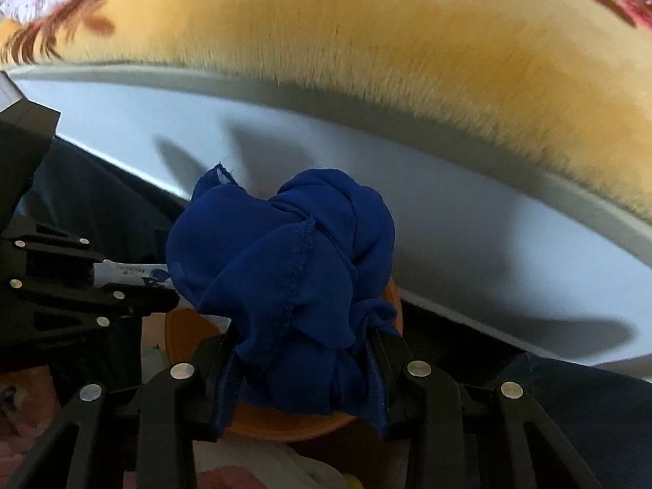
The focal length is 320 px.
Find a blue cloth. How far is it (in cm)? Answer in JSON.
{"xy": [298, 266], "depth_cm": 9.4}
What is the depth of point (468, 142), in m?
0.126
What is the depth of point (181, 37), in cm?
15.3
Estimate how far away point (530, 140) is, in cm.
10.1
